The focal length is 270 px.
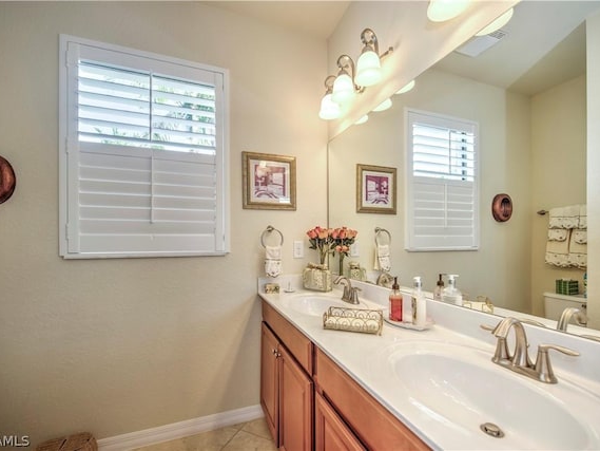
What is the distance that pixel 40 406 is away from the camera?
1392mm

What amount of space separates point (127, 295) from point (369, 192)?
1581 mm

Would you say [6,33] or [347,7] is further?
[347,7]

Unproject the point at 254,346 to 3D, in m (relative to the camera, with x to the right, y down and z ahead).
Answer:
(-0.31, 0.83, 1.84)

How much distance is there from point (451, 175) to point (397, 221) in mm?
375

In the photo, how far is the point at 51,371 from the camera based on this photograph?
1.41 meters

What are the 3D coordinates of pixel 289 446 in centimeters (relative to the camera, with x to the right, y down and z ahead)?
(-5, 105, 128)

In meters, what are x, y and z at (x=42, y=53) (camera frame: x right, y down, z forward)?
(-1.38, -0.92, 1.41)

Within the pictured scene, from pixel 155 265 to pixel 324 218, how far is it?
1184 mm

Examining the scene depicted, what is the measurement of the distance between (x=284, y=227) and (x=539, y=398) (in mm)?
1487

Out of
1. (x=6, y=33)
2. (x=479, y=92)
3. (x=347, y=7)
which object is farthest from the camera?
(x=347, y=7)

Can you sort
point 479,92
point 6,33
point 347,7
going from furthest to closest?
point 347,7
point 6,33
point 479,92

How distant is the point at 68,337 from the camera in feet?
4.73

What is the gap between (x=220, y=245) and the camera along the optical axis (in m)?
1.73

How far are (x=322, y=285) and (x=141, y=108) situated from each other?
1.57m

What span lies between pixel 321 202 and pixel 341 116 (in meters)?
0.62

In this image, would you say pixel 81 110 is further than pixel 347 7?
No

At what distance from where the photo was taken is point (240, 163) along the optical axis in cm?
181

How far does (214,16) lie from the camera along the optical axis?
1769 millimetres

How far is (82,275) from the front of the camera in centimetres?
146

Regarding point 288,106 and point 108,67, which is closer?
point 108,67

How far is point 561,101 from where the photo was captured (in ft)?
2.75

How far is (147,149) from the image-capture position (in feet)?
5.17
